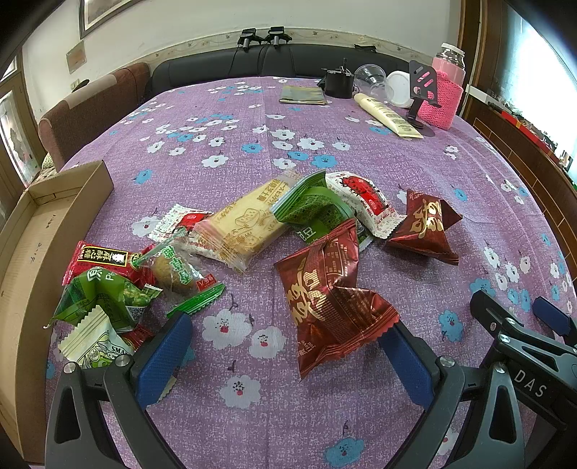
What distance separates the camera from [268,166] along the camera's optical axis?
0.194m

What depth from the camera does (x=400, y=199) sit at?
17.6 centimetres

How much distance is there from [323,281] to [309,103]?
1.136 feet

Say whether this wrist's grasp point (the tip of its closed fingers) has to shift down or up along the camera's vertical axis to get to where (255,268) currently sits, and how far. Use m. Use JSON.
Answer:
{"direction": "up", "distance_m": 0.023}

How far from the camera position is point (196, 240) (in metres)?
0.132

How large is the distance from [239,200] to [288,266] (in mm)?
60

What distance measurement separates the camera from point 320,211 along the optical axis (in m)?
0.125

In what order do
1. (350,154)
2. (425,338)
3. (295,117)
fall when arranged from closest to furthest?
(425,338)
(350,154)
(295,117)

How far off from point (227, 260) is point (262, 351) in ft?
0.179

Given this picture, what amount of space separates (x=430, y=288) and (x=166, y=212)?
20.6 cm

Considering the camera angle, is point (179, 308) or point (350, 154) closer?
point (179, 308)

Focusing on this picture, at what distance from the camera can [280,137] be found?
22.8cm

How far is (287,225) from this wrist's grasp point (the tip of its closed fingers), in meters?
0.050

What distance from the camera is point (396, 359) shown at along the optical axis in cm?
8.3

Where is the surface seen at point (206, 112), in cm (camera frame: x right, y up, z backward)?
(-13.1, 22.7, -30.3)

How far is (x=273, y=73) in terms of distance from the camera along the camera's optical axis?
1.002m

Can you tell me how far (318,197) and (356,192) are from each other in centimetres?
4.0

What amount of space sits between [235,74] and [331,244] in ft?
4.670

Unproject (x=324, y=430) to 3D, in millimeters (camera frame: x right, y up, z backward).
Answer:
(18, -87, -78)

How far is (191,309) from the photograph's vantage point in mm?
112

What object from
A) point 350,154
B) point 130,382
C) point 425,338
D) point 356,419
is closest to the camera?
point 130,382

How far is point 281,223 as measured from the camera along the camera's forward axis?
136mm

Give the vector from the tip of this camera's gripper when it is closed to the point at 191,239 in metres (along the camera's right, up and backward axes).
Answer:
(-0.059, 0.040, -0.001)

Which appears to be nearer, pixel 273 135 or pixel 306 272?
pixel 306 272

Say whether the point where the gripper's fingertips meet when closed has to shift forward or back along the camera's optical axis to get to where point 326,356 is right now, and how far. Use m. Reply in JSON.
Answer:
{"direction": "back", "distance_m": 0.044}

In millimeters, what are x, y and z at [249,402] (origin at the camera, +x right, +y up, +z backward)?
(-17, -74, -87)

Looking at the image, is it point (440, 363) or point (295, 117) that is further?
point (295, 117)
